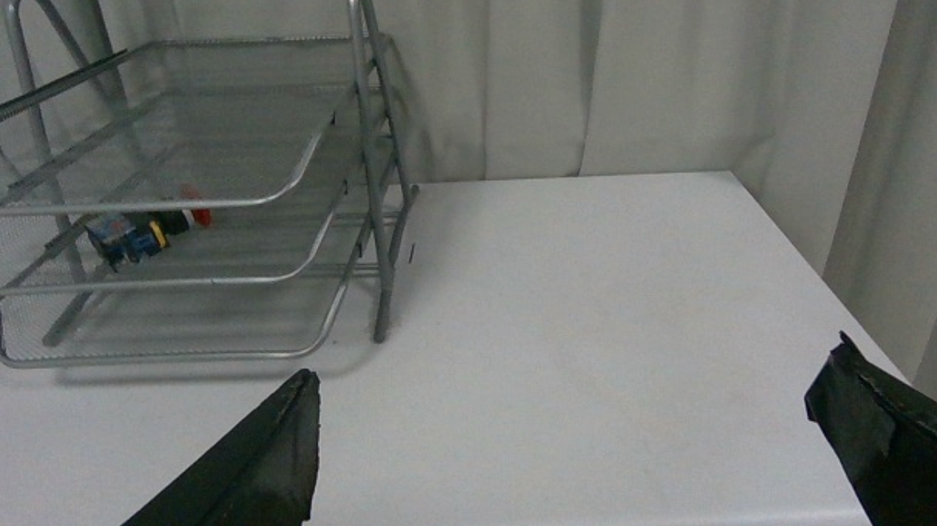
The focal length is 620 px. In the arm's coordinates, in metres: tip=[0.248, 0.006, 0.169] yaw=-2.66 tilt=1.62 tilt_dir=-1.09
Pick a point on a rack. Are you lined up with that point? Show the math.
Rack: at (372, 150)
Going straight down, the gripper lands: below the image
Error right in the image ≈ -0.117 m
Error up in the image ≈ 0.410 m
Image right, in the arm's axes = (cos(yaw), sin(yaw)) = (cos(-2.66), sin(-2.66)) = (-0.886, -0.463)
Image up, in the arm's axes = (-sin(yaw), cos(yaw)) = (0.463, -0.886)
Move = error right * image right + error up * image up = -0.117 * (-0.886, -0.463) + 0.410 * (0.463, -0.886) = (0.293, -0.309) m
Goal = tip + move = (0.248, 0.006) + (0.293, -0.309) = (0.541, -0.303) m
Length of the move = sqrt(0.293^2 + (-0.309)^2) = 0.426 m
Lined up (within 0.02 m)? 0.426 >= 0.02, so no
